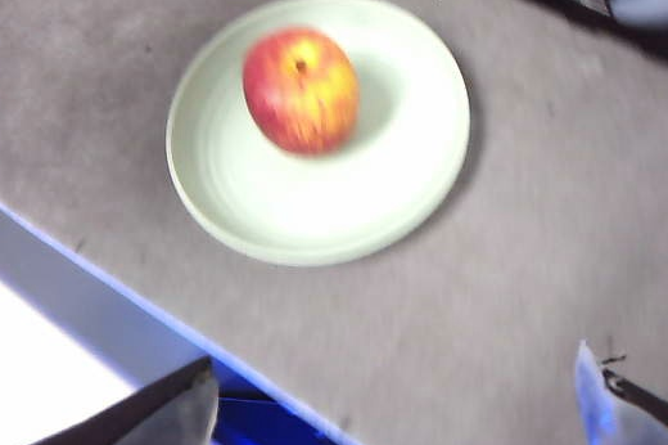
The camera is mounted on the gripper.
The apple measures 0.07 m across.
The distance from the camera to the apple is 0.34 m.
